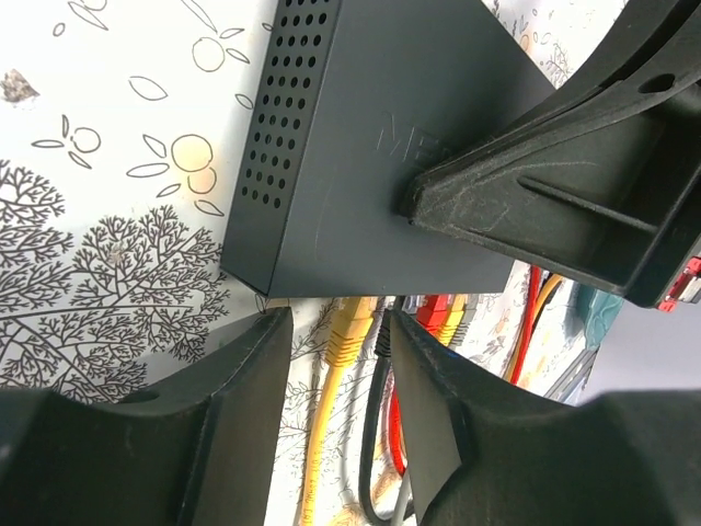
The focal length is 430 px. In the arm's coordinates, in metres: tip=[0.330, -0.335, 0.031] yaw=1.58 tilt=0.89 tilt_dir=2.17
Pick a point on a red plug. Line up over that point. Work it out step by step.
Red plug: pixel (433, 312)
Going straight down, the gripper lands at: (308, 303)
Gap right in the image: about 0.072 m
Gap up in the image: about -0.030 m
Image right, in the arm's axes = (cos(yaw), sin(yaw)) = (cos(1.58), sin(1.58)) = (-0.009, 1.000)
Image up, in the arm's axes = (-sin(yaw), cos(yaw)) = (-1.000, -0.009)
Move = gap right * image right + gap up * image up = 0.072 * (-0.009, 1.000) + (-0.030) * (-1.000, -0.009) = (0.029, 0.072) m
Target = tip + move = (0.330, -0.335) + (0.029, 0.072) = (0.359, -0.263) m
Length of the move = sqrt(0.029^2 + 0.072^2) = 0.078 m
Already lined up (within 0.02 m)? 0.078 >= 0.02, so no
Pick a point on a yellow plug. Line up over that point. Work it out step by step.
Yellow plug: pixel (353, 329)
Going straight down, the gripper lands at: (308, 303)
Gap right in the image: about 0.016 m
Gap up in the image: about -0.014 m
Image right, in the arm's axes = (cos(yaw), sin(yaw)) = (cos(1.58), sin(1.58)) = (-0.009, 1.000)
Image up, in the arm's axes = (-sin(yaw), cos(yaw)) = (-1.000, -0.009)
Move = gap right * image right + gap up * image up = 0.016 * (-0.009, 1.000) + (-0.014) * (-1.000, -0.009) = (0.014, 0.016) m
Target = tip + move = (0.330, -0.335) + (0.014, 0.016) = (0.344, -0.319) m
Length of the move = sqrt(0.014^2 + 0.016^2) = 0.021 m
Already lined up (within 0.02 m)? 0.021 >= 0.02, so no
